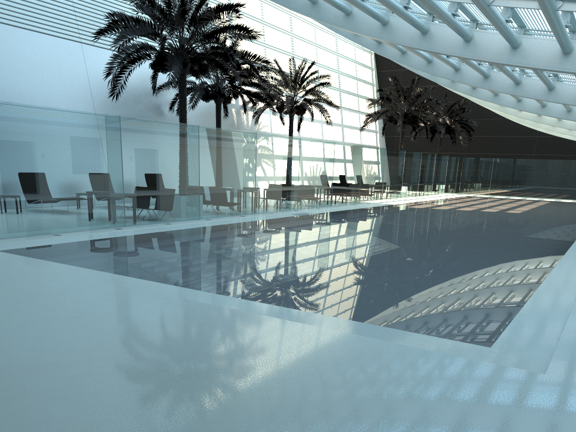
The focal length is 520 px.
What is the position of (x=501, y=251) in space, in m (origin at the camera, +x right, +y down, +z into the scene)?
(4.79, 0.79, 11.86)

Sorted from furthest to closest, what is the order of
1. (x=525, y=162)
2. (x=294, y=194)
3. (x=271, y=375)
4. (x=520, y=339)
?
1. (x=525, y=162)
2. (x=294, y=194)
3. (x=520, y=339)
4. (x=271, y=375)

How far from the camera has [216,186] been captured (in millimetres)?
16442

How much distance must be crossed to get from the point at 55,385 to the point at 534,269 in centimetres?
861

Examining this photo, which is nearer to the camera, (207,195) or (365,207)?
(207,195)

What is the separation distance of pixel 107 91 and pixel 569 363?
20.1 m

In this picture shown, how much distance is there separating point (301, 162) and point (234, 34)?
19.4 feet

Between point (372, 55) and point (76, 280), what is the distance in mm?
41080

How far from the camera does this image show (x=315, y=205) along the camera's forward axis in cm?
2191

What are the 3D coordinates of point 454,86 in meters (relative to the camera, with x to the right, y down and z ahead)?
(7.07, -5.38, 23.80)

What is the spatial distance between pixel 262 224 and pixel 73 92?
373 inches

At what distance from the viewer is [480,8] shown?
8.71 metres

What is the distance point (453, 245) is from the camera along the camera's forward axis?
12473 mm

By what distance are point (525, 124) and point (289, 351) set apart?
39149 mm

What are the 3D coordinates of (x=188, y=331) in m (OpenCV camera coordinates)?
(-1.00, 1.14, 5.16)

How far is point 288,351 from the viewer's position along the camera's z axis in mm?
4658

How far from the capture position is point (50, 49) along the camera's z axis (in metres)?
19.5

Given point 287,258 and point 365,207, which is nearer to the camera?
point 287,258

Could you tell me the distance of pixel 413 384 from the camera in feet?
13.1

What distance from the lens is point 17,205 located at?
1102 centimetres

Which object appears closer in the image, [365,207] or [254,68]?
[254,68]

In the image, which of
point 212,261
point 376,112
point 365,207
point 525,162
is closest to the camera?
point 212,261

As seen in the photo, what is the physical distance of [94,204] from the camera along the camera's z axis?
1266 centimetres
